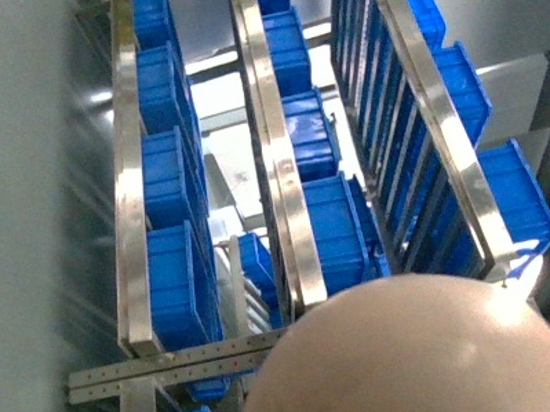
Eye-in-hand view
How far back from the lens is point (309,250)? -> 1.67 m.
What is the depth value of point (534,376)? -> 0.07 m.
How much distance separates the camera from point (175,259)? -> 1.84 m.
What depth does the camera see point (284,197) at? -> 1.78 m.
Which sits closer to the camera, point (494,254) or point (466,369), in this frame? -> Point (466,369).
What's the z-distance of point (447,175) from the camera? -> 1.82 m.
